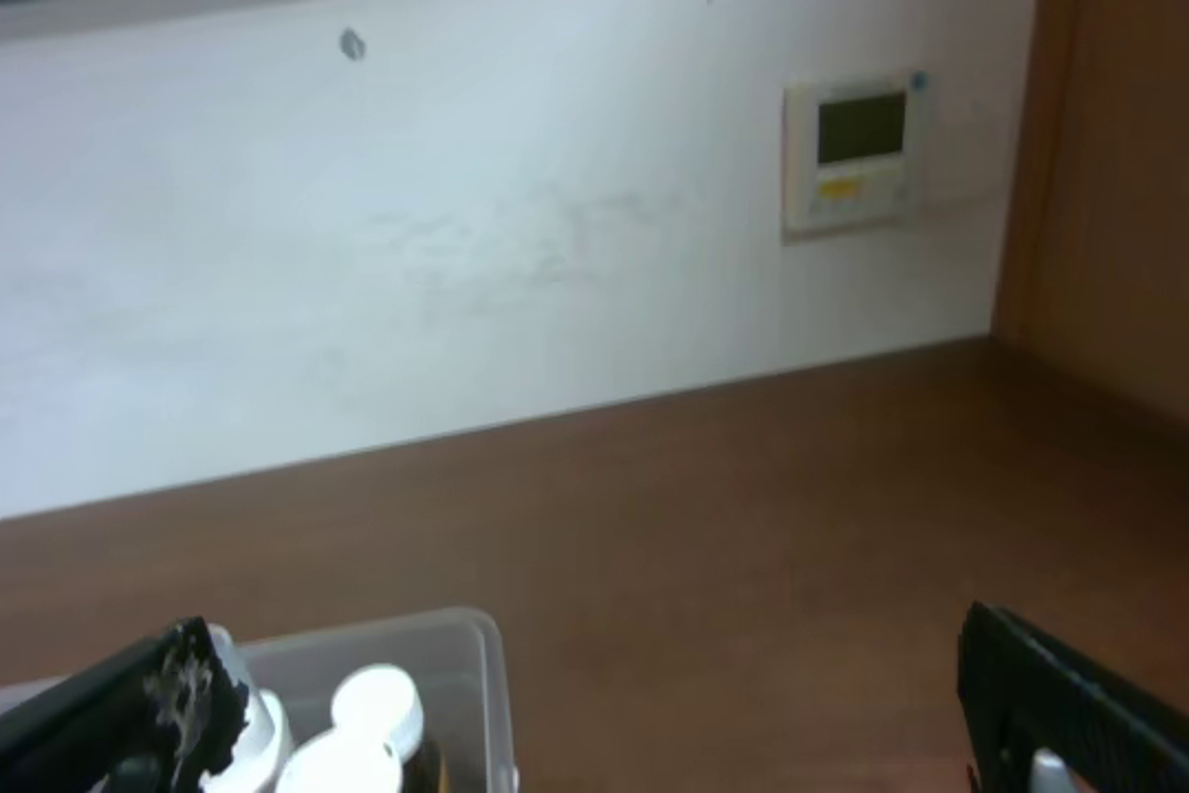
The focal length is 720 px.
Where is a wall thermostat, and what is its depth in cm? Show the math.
Position in the image: (857, 117)
Edges: (856, 80), (856, 223)
Apparent size = 223 − 80 = 143 px
Real size ≈ 12.1 cm
Distance from the camera = focal length × real size ÷ apparent size = 720 × 12.1 ÷ 143 = 60.9 cm
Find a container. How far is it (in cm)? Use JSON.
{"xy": [441, 646], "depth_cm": 30.8}
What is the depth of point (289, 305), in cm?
60.4
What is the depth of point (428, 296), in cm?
62.0
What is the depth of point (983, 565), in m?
0.435
